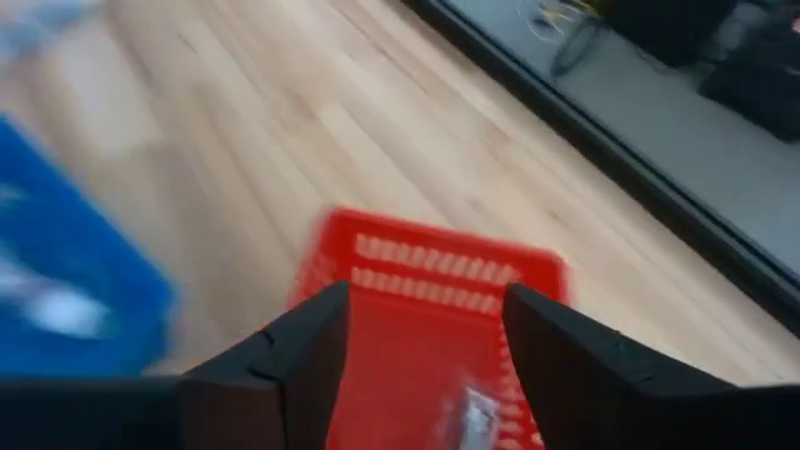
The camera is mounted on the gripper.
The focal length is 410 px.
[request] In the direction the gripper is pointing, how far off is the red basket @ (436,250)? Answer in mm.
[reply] The red basket @ (436,250) is 76 mm ahead.
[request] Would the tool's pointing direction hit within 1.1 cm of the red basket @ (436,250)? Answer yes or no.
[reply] No
